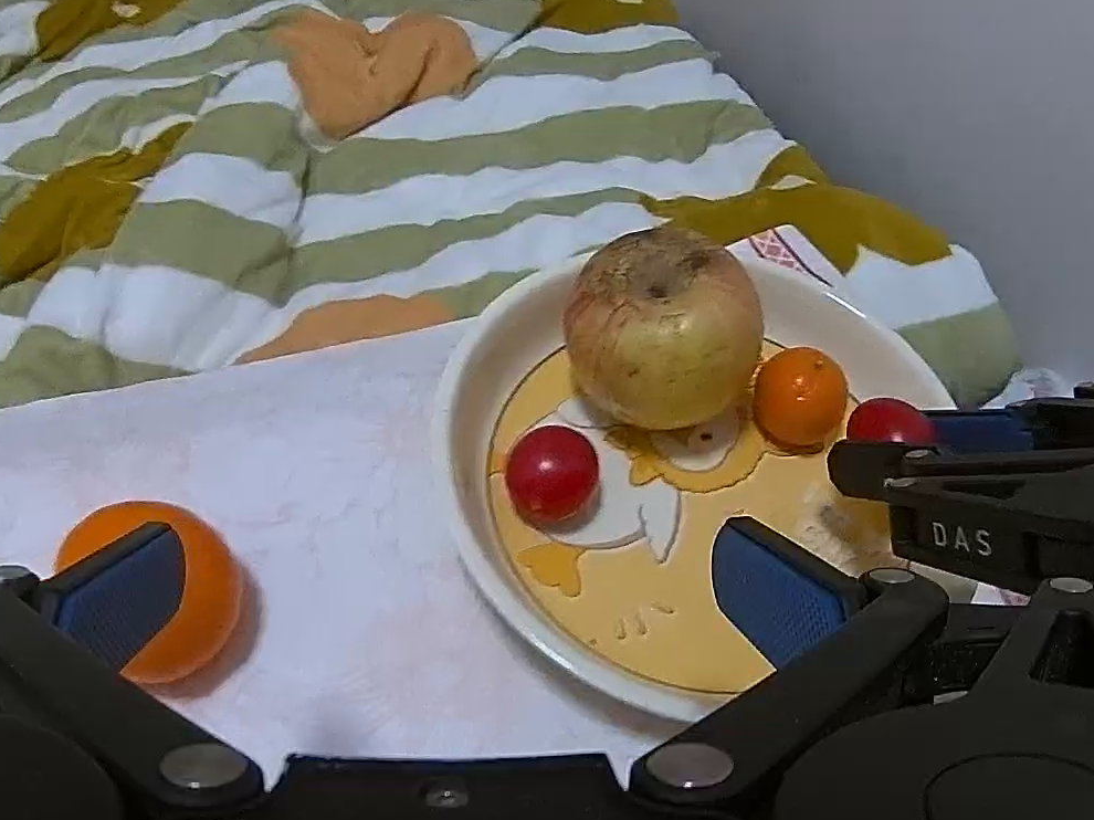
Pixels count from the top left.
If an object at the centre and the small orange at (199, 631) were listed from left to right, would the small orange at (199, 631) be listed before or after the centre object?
before
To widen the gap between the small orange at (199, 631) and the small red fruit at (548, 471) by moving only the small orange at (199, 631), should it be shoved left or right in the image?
left
